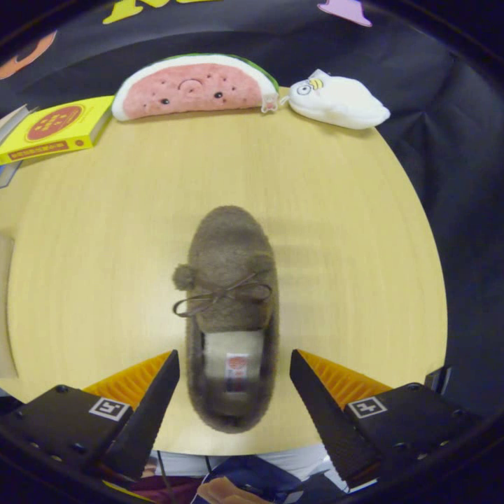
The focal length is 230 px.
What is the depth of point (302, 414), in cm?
19.2
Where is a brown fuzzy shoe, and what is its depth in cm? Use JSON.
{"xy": [231, 315], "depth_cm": 15.8}
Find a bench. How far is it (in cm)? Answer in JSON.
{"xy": [347, 245], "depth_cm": 27.3}
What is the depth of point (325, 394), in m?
0.083
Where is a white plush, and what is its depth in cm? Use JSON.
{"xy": [339, 102], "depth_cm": 27.8}
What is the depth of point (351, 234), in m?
0.280
